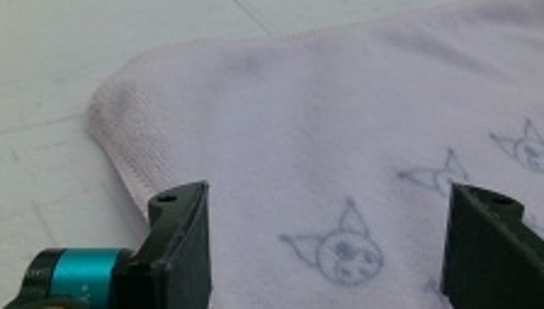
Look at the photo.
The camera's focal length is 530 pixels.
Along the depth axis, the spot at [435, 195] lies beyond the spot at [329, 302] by 4.9 centimeters.
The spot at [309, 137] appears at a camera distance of 18.1 centimeters.
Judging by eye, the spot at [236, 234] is 13.9 centimeters from the camera.
